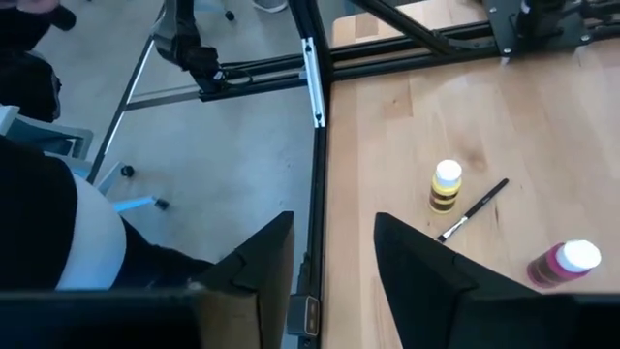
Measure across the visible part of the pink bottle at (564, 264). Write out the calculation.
Actual size ~ 4.0 cm
Edges: (557, 244), (570, 281)
Size in pixels = sqrt((570 - 557)**2 + (281 - 244)**2) = 39 px
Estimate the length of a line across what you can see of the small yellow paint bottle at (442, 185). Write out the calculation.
Actual size ~ 3.1 cm
Edges: (431, 183), (458, 189)
Size in pixels = sqrt((458 - 431)**2 + (189 - 183)**2) = 28 px
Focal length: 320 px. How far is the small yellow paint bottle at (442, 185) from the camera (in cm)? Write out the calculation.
Distance = focal length * actual size / size in pixels = 320 * 3.1 / 28 = 35.4 cm
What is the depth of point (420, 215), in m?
0.446
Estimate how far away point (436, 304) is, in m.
0.066
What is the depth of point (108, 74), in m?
2.468
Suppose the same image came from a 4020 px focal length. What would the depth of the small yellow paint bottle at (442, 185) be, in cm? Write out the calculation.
Distance = focal length * actual size / size in pixels = 4020 * 3.1 / 28 = 445.1 cm
